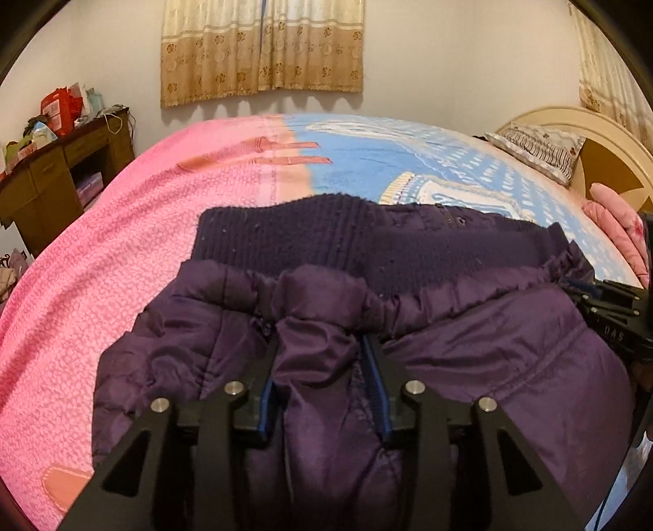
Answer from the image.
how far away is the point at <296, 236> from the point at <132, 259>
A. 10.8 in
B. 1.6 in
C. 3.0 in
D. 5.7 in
D
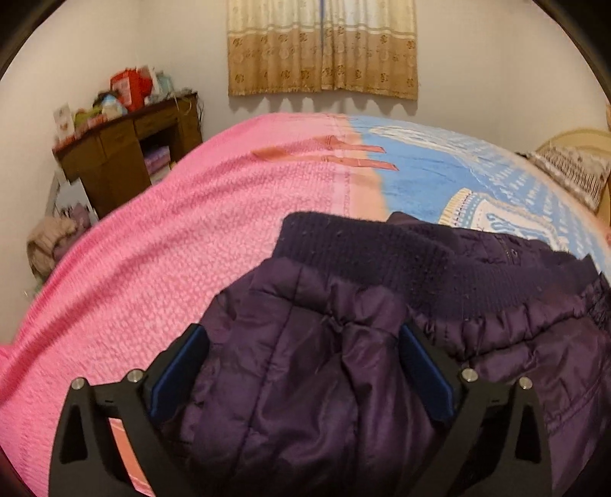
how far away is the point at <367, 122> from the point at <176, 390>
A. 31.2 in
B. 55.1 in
A
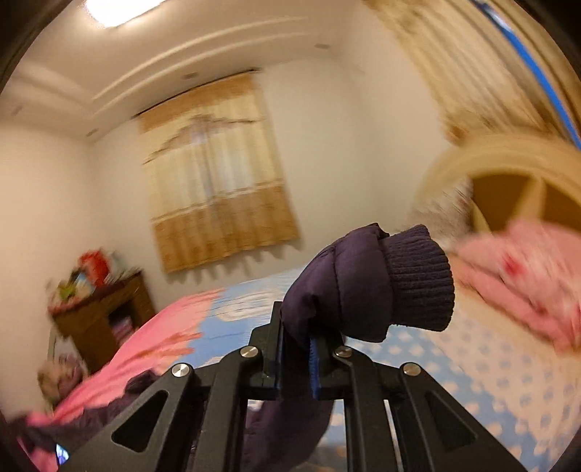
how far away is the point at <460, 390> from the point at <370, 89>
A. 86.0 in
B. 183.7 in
A
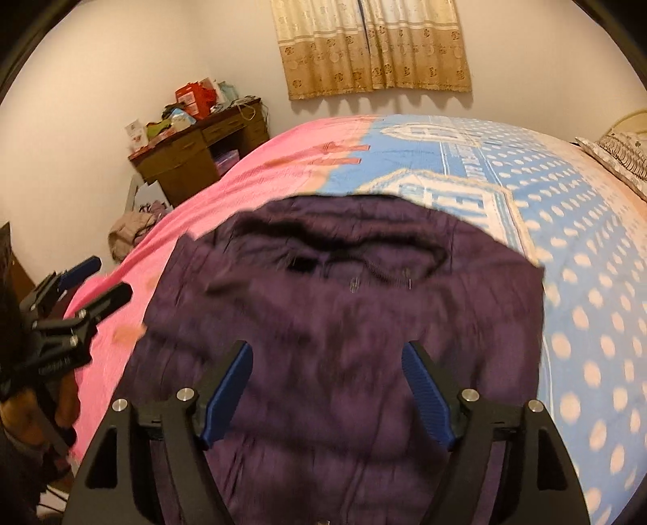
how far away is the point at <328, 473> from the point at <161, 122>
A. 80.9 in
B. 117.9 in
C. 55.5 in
A
